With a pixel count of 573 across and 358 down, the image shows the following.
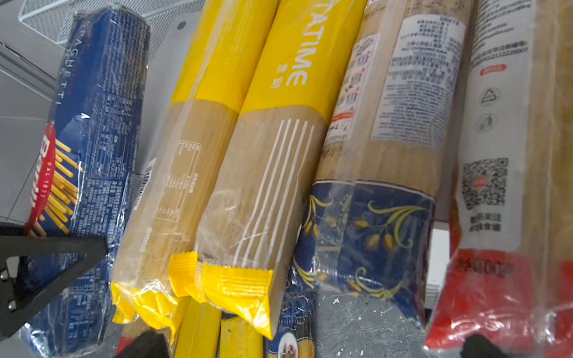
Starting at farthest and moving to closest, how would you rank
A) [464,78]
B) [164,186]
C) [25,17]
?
[25,17] > [164,186] > [464,78]

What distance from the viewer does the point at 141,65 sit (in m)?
0.281

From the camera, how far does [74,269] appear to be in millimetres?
262

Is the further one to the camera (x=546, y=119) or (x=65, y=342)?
(x=65, y=342)

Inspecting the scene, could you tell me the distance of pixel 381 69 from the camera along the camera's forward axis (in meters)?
0.184

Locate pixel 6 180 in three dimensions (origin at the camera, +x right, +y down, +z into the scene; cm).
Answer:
(-58.9, 0.1, 70.7)

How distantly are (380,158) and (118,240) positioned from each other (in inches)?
9.44

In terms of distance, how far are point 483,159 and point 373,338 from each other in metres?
0.409

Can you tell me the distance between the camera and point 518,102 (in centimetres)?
13.8

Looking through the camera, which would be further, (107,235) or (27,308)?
(107,235)

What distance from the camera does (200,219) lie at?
21.1 centimetres

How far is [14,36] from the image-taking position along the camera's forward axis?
0.660m

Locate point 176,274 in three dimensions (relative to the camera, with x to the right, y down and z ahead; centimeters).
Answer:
(-6.7, 5.6, 19.8)

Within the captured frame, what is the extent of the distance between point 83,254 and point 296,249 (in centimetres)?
19.5

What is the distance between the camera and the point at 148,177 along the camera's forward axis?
23.3cm

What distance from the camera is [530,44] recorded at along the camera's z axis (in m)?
0.146

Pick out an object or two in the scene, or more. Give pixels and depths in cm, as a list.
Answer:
- navy-ended bag (391, 136): 16.1 cm

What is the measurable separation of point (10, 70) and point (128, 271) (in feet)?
2.456
